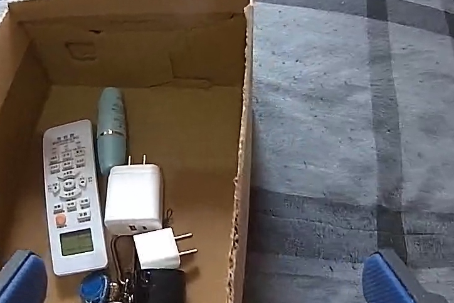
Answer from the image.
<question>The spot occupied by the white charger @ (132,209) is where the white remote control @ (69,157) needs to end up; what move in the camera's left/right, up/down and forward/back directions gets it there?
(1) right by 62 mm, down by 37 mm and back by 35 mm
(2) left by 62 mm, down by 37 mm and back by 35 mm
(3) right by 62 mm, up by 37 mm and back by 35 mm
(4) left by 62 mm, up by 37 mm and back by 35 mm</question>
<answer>1</answer>
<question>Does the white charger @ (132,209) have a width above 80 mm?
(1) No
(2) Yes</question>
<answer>1</answer>
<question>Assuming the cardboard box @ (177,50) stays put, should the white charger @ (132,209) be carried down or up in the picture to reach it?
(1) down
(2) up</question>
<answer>2</answer>
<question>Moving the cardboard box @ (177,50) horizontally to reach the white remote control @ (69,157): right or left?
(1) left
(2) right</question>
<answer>1</answer>
